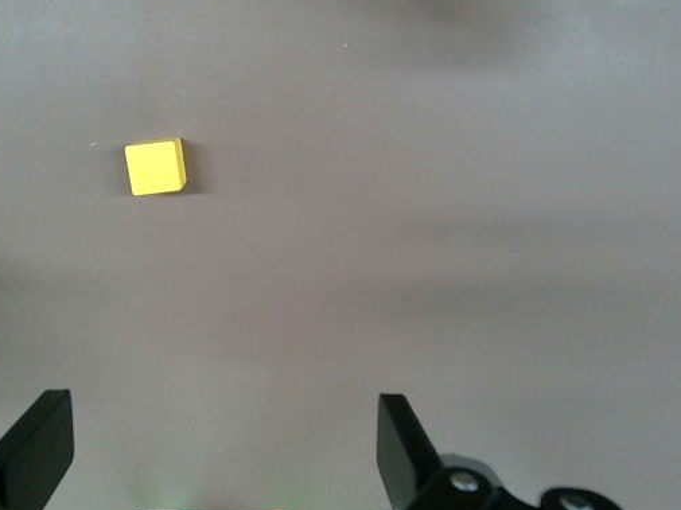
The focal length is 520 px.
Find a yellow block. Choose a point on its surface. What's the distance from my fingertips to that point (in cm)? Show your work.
Where the fingertips would meet: at (230, 407), depth ≈ 16.4 cm
Yellow block: at (155, 162), depth ≈ 51.7 cm
Forward = object depth - fingertip depth = 51.7 - 16.4 = 35.3 cm
Right of the fingertips ≈ -9.7 cm
Down from the fingertips ≈ -11.5 cm
Distance = √(forward² + right² + down²) = √(35.3² + (-9.7)² + (-11.5)²) = 38.4 cm
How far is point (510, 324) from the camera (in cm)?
60.0
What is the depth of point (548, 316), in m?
0.60
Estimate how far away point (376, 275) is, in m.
0.59
